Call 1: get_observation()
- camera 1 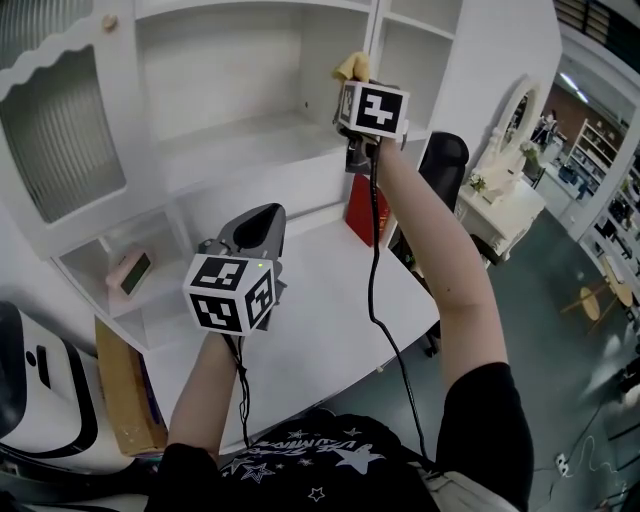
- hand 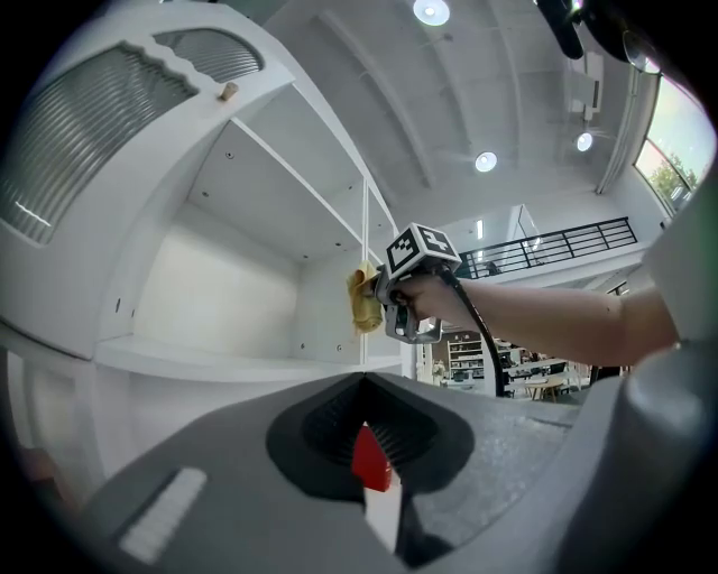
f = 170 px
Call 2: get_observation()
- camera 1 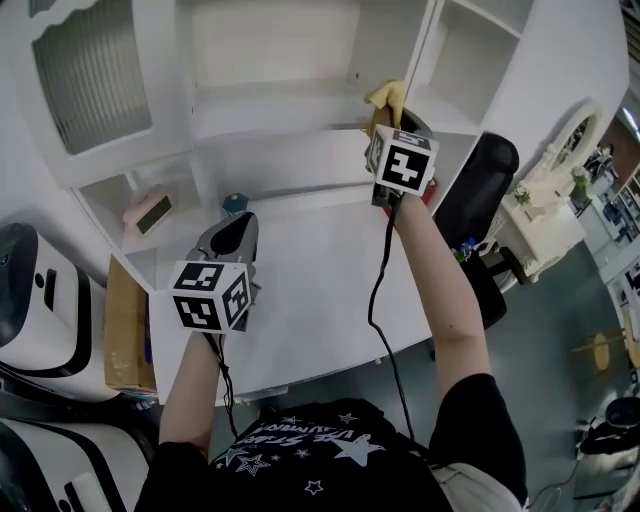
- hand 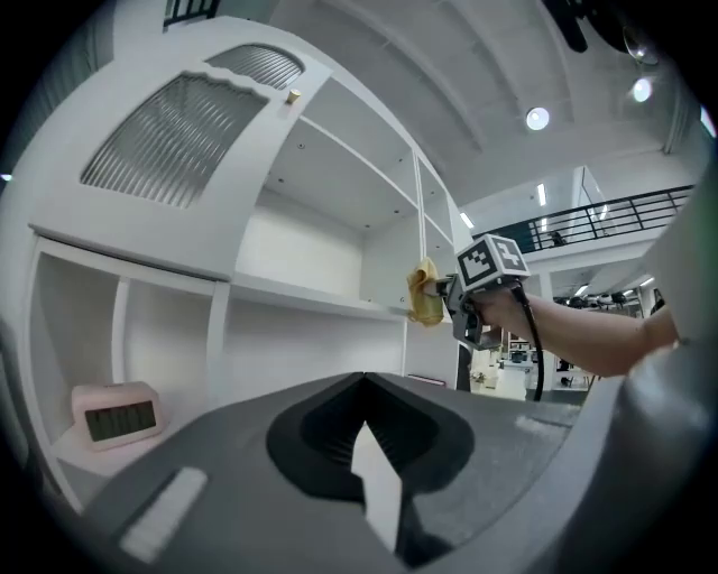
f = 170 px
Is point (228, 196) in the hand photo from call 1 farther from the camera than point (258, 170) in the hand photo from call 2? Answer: Yes
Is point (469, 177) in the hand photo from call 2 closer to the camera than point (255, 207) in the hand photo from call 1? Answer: No
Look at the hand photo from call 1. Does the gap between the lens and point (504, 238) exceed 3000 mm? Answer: Yes
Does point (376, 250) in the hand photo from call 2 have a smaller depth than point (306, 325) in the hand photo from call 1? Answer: No
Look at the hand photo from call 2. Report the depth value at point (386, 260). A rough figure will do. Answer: About 525 mm
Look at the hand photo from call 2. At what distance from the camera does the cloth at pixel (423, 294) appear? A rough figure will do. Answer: About 358 mm
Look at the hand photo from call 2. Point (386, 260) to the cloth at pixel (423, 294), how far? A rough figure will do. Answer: About 203 mm
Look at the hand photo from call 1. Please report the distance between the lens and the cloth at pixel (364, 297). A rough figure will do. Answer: About 353 mm
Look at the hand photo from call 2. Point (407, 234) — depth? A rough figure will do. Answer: About 480 mm
